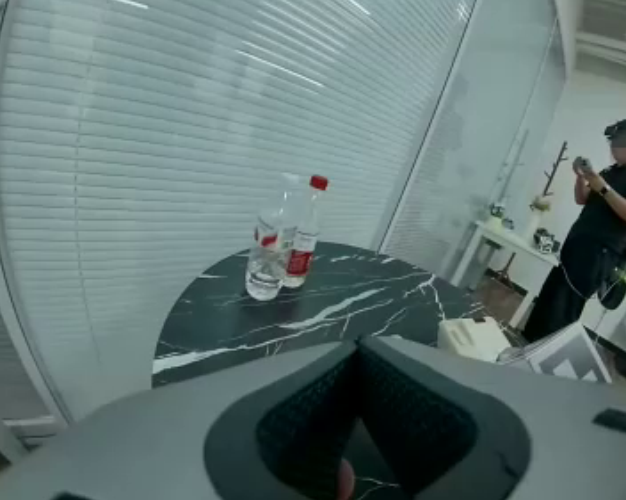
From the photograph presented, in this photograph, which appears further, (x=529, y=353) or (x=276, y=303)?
(x=276, y=303)

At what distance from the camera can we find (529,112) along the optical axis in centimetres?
129.2

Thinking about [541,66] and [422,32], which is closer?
[422,32]

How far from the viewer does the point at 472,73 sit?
0.77 m

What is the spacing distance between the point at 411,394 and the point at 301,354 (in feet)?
0.15

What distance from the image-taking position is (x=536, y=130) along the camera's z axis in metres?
1.57

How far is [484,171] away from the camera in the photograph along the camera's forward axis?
1.28 meters

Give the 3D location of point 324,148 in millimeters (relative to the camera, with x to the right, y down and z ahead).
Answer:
(25, -258, 652)

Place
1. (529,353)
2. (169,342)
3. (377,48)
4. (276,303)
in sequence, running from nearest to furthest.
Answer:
(529,353) < (169,342) < (276,303) < (377,48)

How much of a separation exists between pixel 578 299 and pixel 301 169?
1741 mm

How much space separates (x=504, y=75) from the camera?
0.90m

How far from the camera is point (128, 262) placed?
0.54m

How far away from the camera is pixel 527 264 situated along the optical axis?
2.32 meters

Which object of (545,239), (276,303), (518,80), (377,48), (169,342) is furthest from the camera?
(545,239)

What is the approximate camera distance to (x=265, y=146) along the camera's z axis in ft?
1.86

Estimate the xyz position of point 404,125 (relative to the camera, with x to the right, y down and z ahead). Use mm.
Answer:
(285, -394, 754)

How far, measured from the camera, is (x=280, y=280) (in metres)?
0.49

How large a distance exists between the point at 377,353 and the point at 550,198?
9.907 ft

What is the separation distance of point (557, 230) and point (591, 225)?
1.28 meters

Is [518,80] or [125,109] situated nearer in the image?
[125,109]

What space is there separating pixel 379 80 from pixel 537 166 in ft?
8.26

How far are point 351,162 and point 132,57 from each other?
1.872 ft

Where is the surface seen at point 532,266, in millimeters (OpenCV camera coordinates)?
(2296, 254, 2287)
